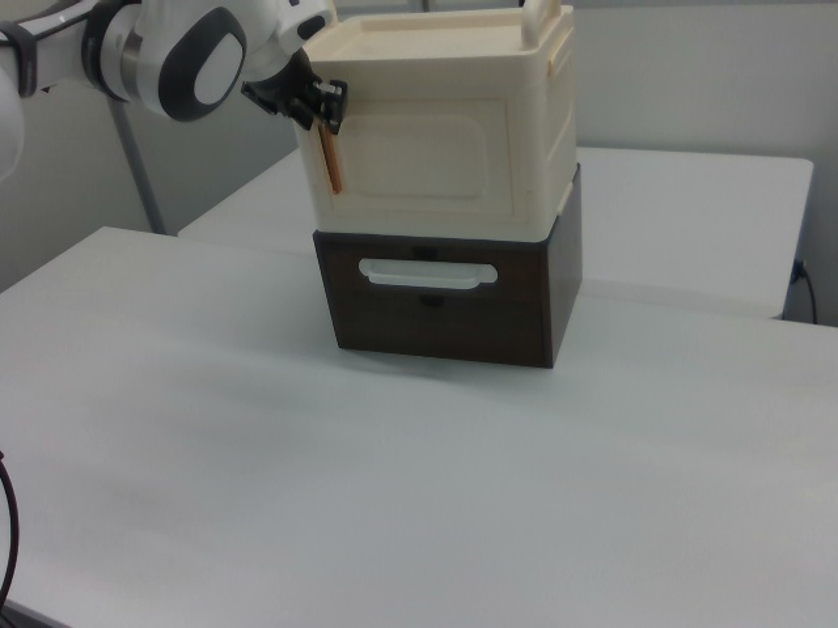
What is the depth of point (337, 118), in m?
0.988
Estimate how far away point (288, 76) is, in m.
0.889
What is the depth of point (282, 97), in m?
0.915
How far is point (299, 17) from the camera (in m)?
0.838
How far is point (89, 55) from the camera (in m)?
0.763
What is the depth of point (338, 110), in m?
0.966
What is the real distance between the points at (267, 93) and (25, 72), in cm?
26.7
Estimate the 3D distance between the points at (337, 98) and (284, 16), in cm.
12.6
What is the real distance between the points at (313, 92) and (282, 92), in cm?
4.6
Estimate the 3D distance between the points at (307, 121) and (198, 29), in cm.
32.0
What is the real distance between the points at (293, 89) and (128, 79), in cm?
20.9
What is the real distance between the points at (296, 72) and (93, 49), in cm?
22.1
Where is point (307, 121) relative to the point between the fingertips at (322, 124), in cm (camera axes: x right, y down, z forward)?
-2.1, -0.5, -0.2
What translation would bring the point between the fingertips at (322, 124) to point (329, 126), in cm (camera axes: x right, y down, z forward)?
1.2, 0.9, -3.1
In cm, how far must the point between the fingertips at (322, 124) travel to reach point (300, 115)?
3.4
